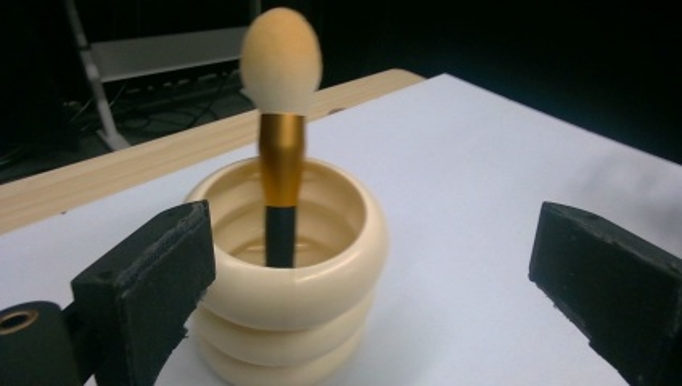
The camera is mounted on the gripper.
Query: Any idea how far the spot at pixel 497,364 is from the spot at pixel 414,258 (centimeters)? Digits only.
Result: 9.3
Query: Compare the spot at pixel 468,285 with the spot at pixel 115,52: which one is closer to the camera?
Result: spot at pixel 468,285
Query: From the spot at pixel 407,219, how far is the spot at pixel 115,52 (centimeters)? Digits only.
Result: 152.6
Query: Can you see whether the spot at pixel 407,219 or the spot at pixel 571,161 is farther from the camera?
Result: spot at pixel 571,161
Query: Estimate depth: the spot at pixel 414,258. In centimeters, please. Digits only.
Result: 28.3
Query: The spot at pixel 497,364 and the spot at pixel 177,320: which of them is farther from the lens?
Result: spot at pixel 497,364
